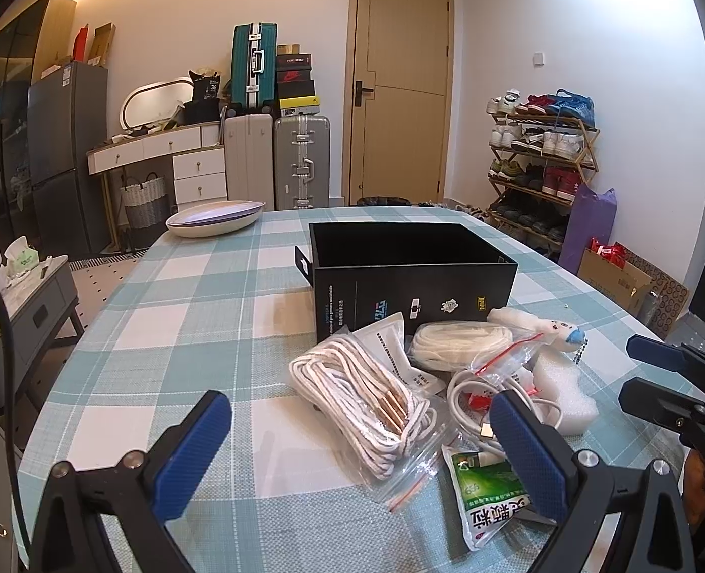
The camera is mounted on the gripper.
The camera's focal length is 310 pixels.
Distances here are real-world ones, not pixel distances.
distance from pixel (189, 227) to pixel (455, 174) - 2525 mm
camera-to-pixel (455, 174) distance - 2510 mm
pixel (224, 223)-to-pixel (486, 179) depth gap - 1635 mm
depth to pixel (623, 250) - 949 mm
